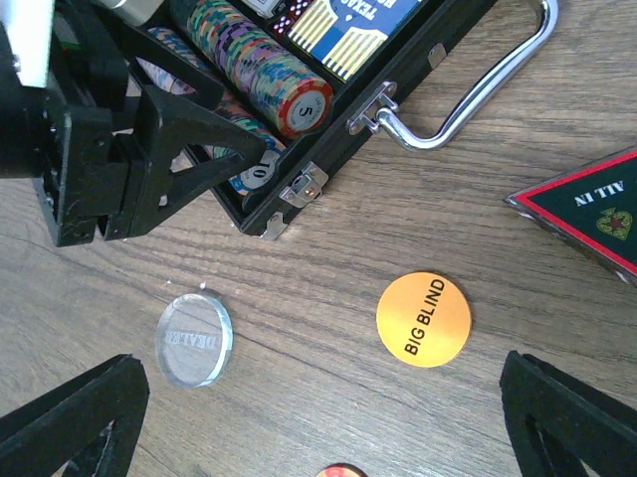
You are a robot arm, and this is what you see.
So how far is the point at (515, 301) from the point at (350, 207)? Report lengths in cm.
Measured point to point, the point at (515, 301) and the point at (350, 207) are 10.1cm apart.
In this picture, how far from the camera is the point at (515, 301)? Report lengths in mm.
From where the picture was taken, the point at (515, 301) is about 182mm away.
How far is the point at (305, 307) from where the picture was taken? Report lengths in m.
The point at (305, 307) appears at a camera distance of 0.232m.
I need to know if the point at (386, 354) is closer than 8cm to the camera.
Nope.
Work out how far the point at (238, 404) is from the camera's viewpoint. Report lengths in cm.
The estimated depth of the point at (238, 404) from the camera is 23.9cm.
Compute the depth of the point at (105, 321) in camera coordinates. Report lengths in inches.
The point at (105, 321) is at a depth of 12.3in.
